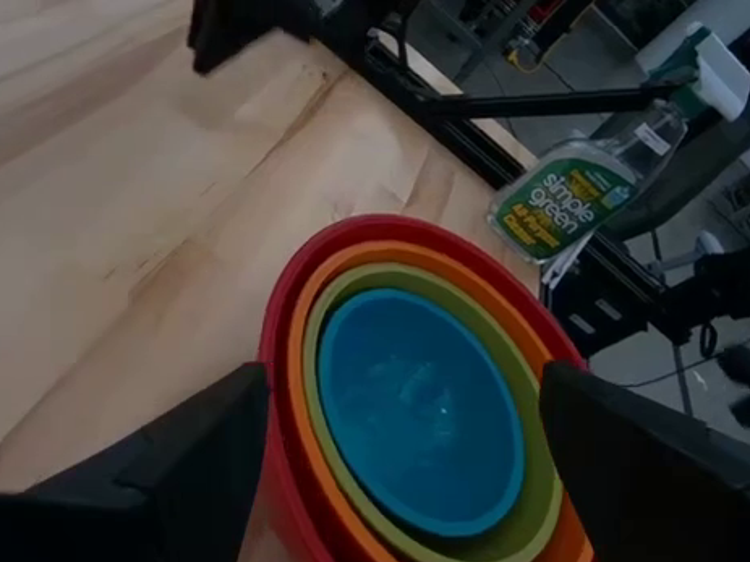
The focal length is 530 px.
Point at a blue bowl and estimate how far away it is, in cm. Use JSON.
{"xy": [413, 391], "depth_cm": 35.4}
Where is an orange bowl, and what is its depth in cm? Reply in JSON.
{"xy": [355, 256], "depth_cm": 31.7}
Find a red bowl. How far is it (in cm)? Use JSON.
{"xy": [313, 533], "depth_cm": 20.3}
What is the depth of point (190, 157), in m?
0.418
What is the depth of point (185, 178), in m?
0.404
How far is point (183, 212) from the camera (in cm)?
38.6
